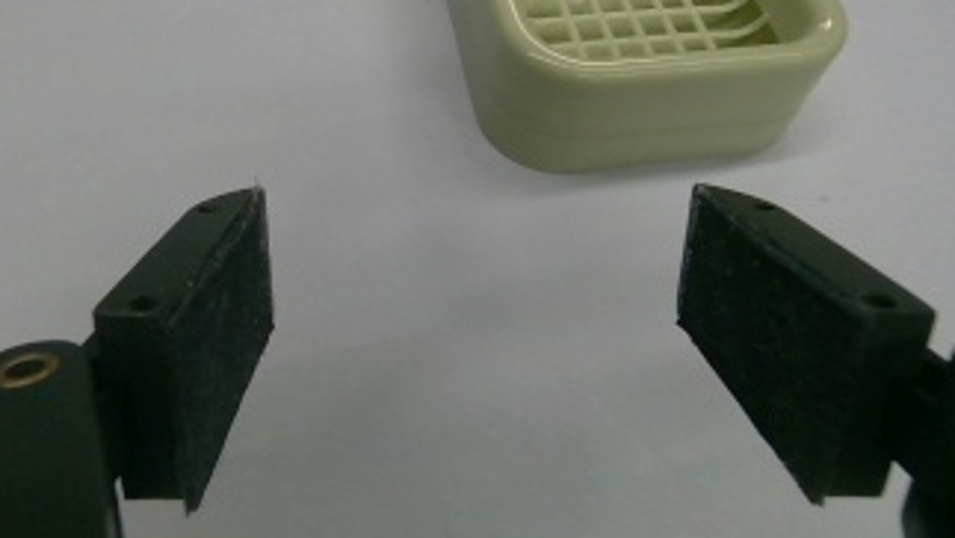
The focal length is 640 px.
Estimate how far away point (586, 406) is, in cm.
12.9
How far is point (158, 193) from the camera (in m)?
0.15
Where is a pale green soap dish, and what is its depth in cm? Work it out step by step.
Position in the image: (648, 16)
Edges: (450, 4), (838, 4)
Size in pixels = 838 - 450 = 388 px
Real size ≈ 9.5 cm
Distance from the camera = focal length * real size / size in pixels = 640 * 9.5 / 388 = 15.7 cm
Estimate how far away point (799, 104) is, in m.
0.16
